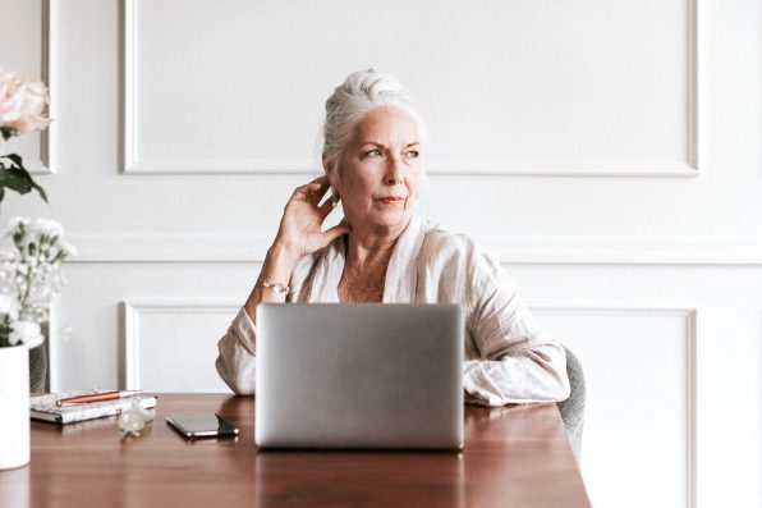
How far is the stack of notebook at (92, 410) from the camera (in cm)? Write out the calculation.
Opposite edges: (30, 410), (156, 405)
Actual span parallel to the image plane ≈ 22.5 cm
Span in pixels = √((156 - 30)² + (410 - 405)²) = 126 px
Focal length ≈ 960 px
Depth = focal length × actual span / span in pixels = 960 × 22.5 / 126 = 171.4 cm
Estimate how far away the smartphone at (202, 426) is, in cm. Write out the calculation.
Opposite edges: (170, 426), (235, 426)
Actual span parallel to the image plane ≈ 10.6 cm
Span in pixels = 235 - 170 = 65 px
Depth = focal length × actual span / span in pixels = 960 × 10.6 / 65 = 156.6 cm
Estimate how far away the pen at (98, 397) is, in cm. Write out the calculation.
Opposite edges: (56, 402), (140, 391)
Actual span parallel to the image plane ≈ 15.6 cm
Span in pixels = √((140 - 56)² + (402 - 391)²) = 85 px
Depth = focal length × actual span / span in pixels = 960 × 15.6 / 85 = 176.2 cm
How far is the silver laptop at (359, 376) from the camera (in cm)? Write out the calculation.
Opposite edges: (255, 376), (462, 376)
Actual span parallel to the image plane ≈ 29.3 cm
Span in pixels = 462 - 255 = 207 px
Depth = focal length × actual span / span in pixels = 960 × 29.3 / 207 = 135.9 cm
